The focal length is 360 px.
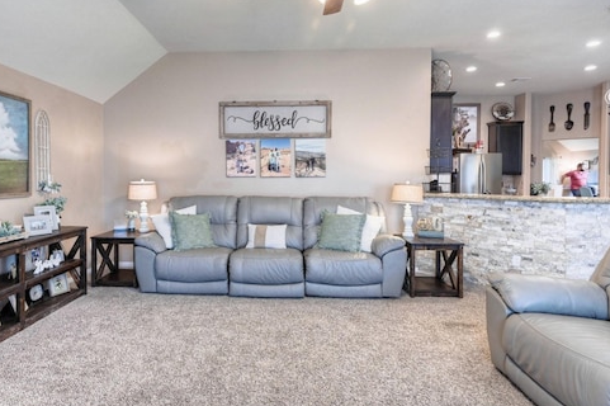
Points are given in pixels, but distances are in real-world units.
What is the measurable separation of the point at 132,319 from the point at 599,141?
309 inches

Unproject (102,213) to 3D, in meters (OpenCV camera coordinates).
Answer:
(-2.74, 0.14, 4.62)

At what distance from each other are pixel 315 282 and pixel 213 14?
9.46ft

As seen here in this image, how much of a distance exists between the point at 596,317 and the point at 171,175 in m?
4.29

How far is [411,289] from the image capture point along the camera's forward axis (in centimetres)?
392

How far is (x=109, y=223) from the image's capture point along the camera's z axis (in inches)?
184

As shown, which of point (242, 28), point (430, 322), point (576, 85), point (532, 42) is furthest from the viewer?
point (576, 85)

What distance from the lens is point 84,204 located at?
419cm

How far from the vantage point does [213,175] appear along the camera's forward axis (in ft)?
15.4

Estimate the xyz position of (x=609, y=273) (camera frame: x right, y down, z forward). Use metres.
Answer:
(1.85, 0.42, 2.47)

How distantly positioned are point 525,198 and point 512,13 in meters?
1.90

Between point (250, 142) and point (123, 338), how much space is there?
2.76m

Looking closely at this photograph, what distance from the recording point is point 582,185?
19.9 ft

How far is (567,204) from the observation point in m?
4.07

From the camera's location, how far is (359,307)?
3537 mm

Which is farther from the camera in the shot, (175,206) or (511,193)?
(511,193)

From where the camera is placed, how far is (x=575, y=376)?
180 cm

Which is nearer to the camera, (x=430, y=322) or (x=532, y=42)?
(x=430, y=322)

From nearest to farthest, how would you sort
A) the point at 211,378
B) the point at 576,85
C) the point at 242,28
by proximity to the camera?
1. the point at 211,378
2. the point at 242,28
3. the point at 576,85

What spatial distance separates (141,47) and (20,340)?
326 cm

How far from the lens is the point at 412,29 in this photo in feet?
13.1

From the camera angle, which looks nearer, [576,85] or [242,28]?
[242,28]

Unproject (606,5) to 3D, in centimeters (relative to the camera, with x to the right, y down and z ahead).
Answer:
(279, -185, 360)
